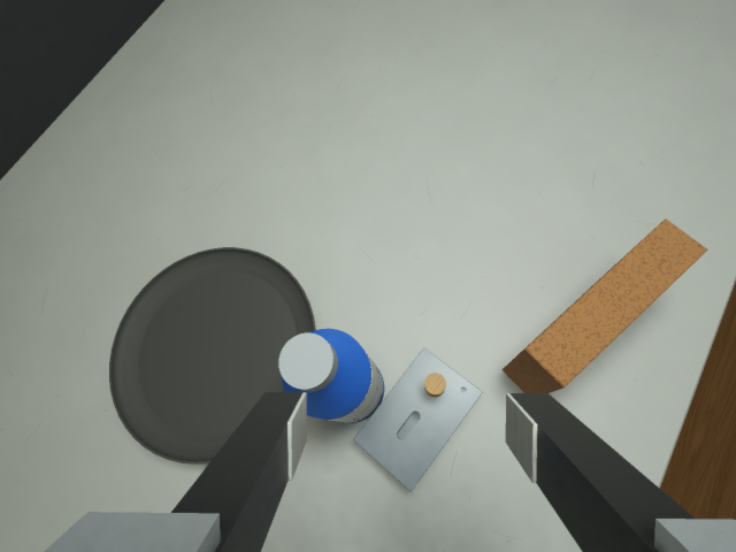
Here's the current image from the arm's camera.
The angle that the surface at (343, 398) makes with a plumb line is 27 degrees.
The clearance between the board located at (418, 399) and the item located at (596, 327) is 1.0 in.
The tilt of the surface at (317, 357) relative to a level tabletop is 0 degrees.
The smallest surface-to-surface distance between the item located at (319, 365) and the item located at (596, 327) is 3.9 in.
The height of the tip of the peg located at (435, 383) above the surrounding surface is 1.0 in.
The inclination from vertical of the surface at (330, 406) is 27 degrees.
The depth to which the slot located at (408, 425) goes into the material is 0.5 in.
